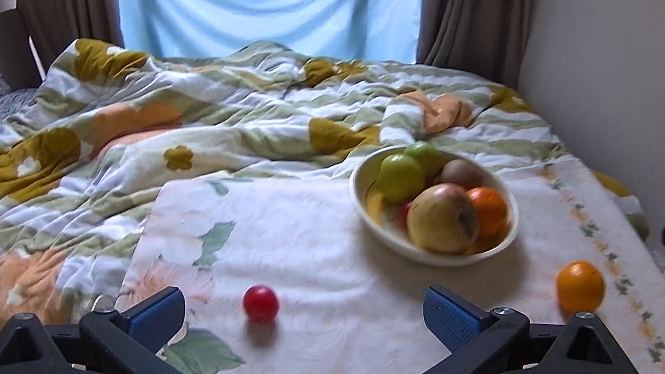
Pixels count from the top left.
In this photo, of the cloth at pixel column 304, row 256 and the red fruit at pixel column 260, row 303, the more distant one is the cloth.
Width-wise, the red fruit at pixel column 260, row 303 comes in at 30 millimetres.
